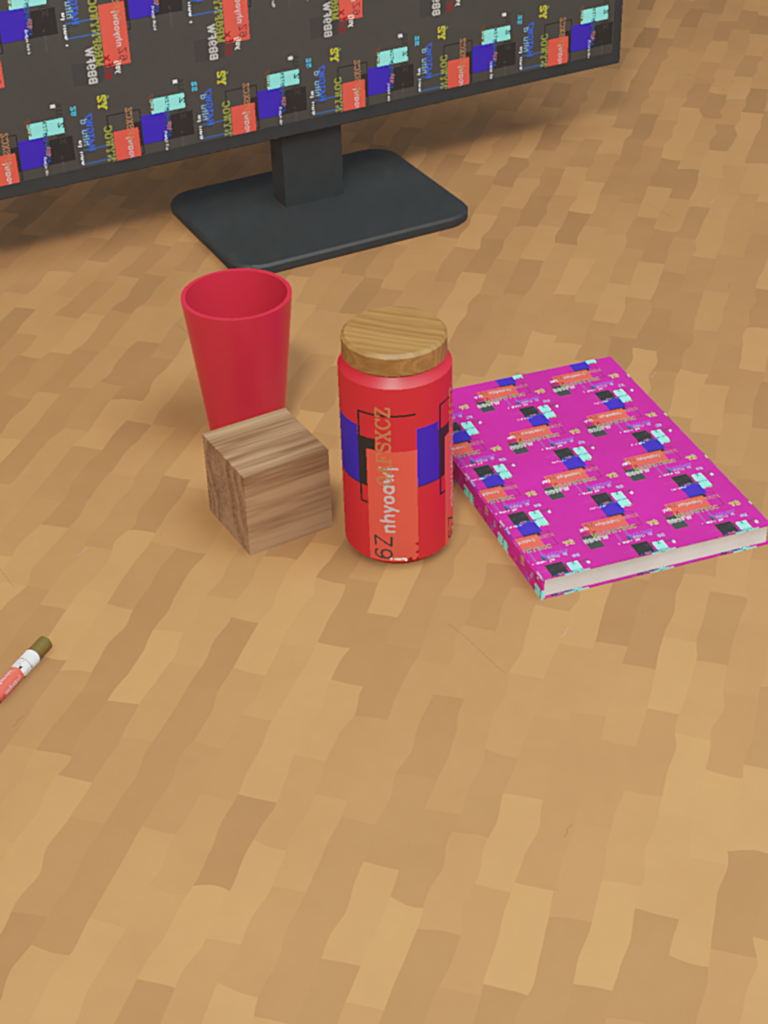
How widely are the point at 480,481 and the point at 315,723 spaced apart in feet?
0.761

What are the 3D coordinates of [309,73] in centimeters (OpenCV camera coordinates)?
(-6.1, -35.6, 136.8)

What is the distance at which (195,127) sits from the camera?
1.345 metres

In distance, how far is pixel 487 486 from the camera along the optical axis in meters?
1.069

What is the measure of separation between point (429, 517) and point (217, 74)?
500mm

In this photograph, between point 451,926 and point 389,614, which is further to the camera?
point 389,614

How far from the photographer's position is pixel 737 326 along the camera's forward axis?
1.263m

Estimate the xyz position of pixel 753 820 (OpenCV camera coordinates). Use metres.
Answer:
(0.185, 0.155, 0.844)

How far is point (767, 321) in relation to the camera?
126.8 cm

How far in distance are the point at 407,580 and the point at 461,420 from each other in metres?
0.163

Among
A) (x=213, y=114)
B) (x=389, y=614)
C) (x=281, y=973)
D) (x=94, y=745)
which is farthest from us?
(x=213, y=114)

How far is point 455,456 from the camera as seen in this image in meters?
1.098

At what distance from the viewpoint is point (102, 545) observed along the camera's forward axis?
105.2cm

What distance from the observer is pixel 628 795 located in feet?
2.823

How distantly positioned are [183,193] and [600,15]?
396mm

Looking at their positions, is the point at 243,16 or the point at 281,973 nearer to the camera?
the point at 281,973

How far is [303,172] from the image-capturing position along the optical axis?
4.671ft

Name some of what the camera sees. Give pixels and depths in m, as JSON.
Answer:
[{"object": "jar", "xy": [396, 433], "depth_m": 0.968}, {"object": "book", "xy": [592, 479], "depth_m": 1.072}]
